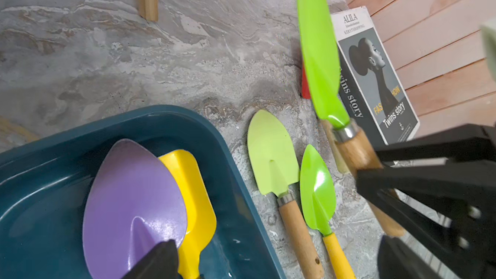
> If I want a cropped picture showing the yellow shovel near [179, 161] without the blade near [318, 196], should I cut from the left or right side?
right
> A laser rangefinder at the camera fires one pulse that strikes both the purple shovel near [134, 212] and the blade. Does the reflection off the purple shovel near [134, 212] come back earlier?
yes
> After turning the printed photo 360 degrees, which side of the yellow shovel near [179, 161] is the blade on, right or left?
right
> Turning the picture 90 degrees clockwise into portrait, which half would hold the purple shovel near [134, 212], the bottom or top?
top
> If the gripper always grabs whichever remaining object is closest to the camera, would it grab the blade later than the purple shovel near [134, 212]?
yes
